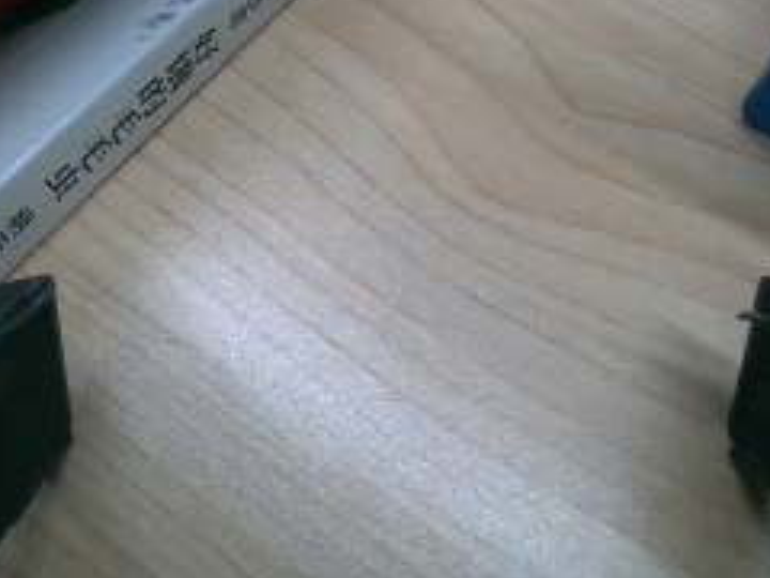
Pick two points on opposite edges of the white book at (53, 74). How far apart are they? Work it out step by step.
Physical size ≈ 2.9 cm
Edges: (11, 17), (119, 165)
Size in the image = √((119 - 11)² + (165 - 17)²) = 183 px
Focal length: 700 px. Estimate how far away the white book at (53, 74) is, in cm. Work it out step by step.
Distance = focal length × physical size / size in the image = 700 × 2.9 / 183 = 11.1 cm
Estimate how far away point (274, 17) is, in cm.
13.1
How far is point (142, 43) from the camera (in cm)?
11.0
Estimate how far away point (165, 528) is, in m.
0.093
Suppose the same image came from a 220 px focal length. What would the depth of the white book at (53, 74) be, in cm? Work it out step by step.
Distance = focal length × physical size / size in the image = 220 × 2.9 / 183 = 3.5 cm
